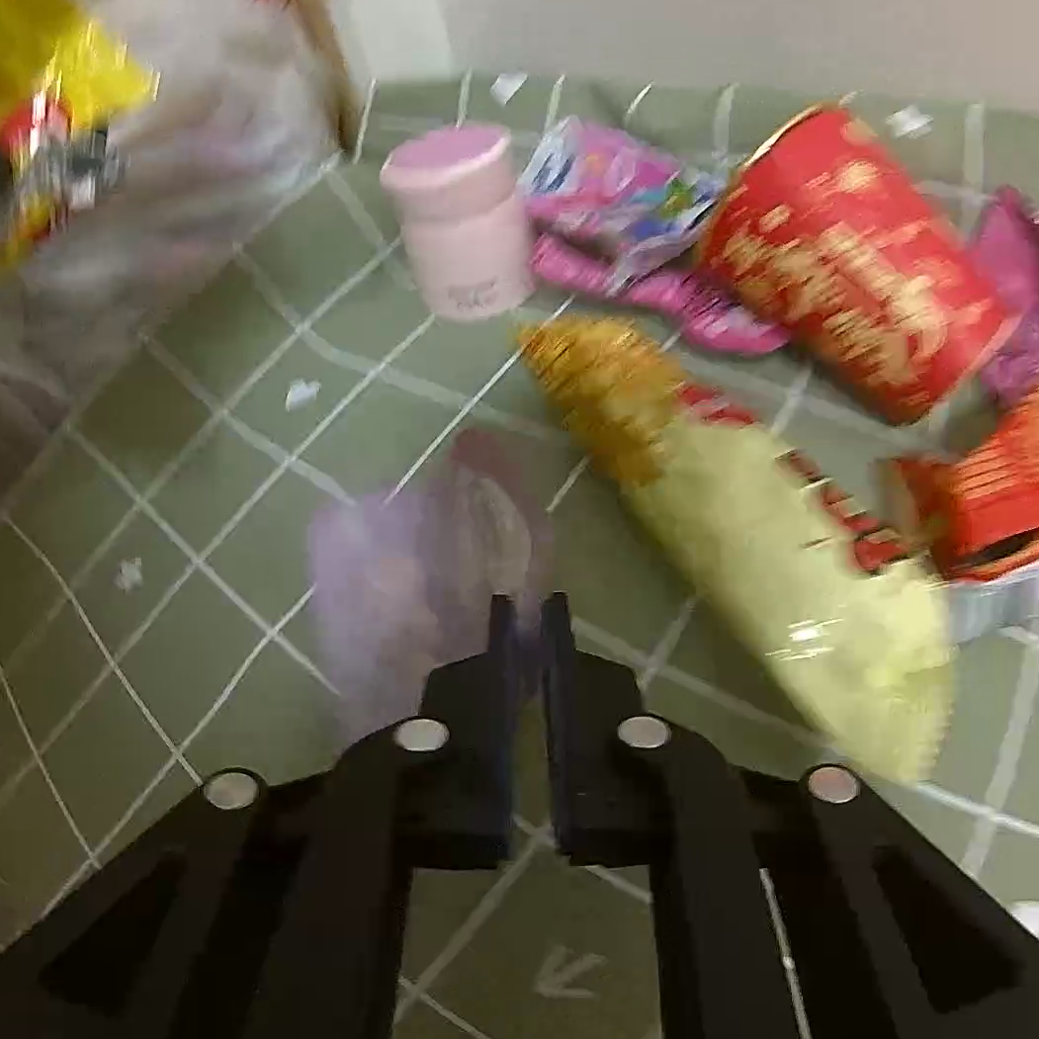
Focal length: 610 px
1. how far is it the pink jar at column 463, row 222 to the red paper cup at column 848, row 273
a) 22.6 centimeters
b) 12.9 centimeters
b
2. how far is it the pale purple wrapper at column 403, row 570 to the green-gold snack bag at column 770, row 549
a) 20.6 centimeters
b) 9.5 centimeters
b
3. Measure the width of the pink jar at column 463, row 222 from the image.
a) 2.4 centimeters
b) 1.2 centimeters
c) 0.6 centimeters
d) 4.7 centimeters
d
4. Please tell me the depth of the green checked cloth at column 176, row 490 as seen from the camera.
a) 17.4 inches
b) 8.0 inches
b
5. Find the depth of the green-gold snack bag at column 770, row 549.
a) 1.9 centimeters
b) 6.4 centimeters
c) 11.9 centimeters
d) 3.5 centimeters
c
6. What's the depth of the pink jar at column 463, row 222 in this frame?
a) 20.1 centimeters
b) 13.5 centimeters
a
